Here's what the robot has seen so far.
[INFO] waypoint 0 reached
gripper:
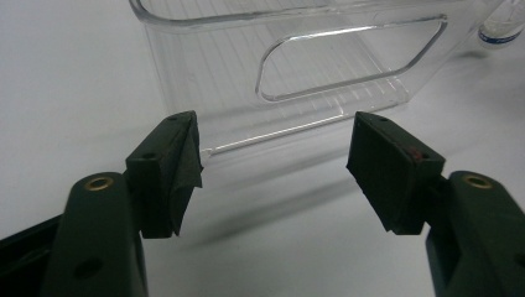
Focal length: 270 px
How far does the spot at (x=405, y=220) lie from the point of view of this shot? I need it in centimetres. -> The spot at (x=405, y=220) has a depth from the camera of 8.0 cm.
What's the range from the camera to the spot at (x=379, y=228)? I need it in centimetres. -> The camera is separated from the spot at (x=379, y=228) by 13.6 cm.
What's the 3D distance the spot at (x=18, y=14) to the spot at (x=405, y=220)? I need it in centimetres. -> Between the spot at (x=18, y=14) and the spot at (x=405, y=220), the distance is 24.1 cm.
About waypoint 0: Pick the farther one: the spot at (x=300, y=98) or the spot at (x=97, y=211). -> Between the spot at (x=300, y=98) and the spot at (x=97, y=211), the object deeper in the scene is the spot at (x=300, y=98).
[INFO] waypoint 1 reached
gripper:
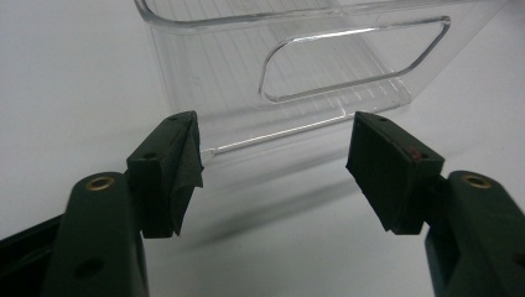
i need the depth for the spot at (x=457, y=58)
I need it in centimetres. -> The distance between the lens and the spot at (x=457, y=58) is 21.6 cm.
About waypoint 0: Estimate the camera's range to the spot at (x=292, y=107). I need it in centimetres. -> The distance between the camera and the spot at (x=292, y=107) comes out to 16.3 cm.
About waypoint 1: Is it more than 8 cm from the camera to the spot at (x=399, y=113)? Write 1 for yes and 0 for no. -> 1
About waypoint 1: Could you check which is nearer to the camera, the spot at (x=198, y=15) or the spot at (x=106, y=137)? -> Measured from the camera, the closer of the spot at (x=198, y=15) and the spot at (x=106, y=137) is the spot at (x=106, y=137).
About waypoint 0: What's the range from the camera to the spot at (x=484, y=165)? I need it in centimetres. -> Measured from the camera, the spot at (x=484, y=165) is 16.6 cm away.
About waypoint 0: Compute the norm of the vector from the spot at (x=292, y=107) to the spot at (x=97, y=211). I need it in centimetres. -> The 3D distance between the spot at (x=292, y=107) and the spot at (x=97, y=211) comes to 12.3 cm.
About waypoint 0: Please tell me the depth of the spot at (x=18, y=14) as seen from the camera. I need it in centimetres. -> The distance between the lens and the spot at (x=18, y=14) is 16.9 cm.
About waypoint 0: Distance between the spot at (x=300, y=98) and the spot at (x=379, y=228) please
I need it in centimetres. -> The straight-line distance between the spot at (x=300, y=98) and the spot at (x=379, y=228) is 8.6 cm.
